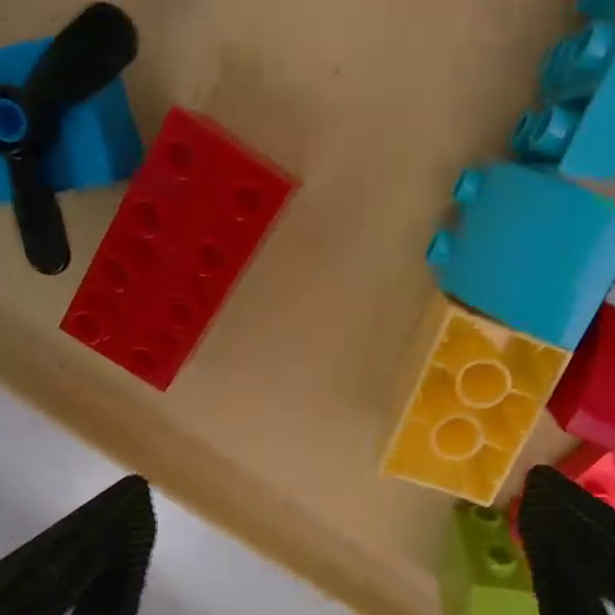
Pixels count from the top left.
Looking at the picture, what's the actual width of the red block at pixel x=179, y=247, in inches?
Roughly 1.3 inches
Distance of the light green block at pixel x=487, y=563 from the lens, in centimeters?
Roughly 14.7 centimeters
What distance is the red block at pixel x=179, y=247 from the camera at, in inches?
Roughly 4.8 inches
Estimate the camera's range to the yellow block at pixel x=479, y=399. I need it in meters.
Roughly 0.130 meters
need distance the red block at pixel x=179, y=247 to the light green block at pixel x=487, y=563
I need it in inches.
Roughly 4.9 inches
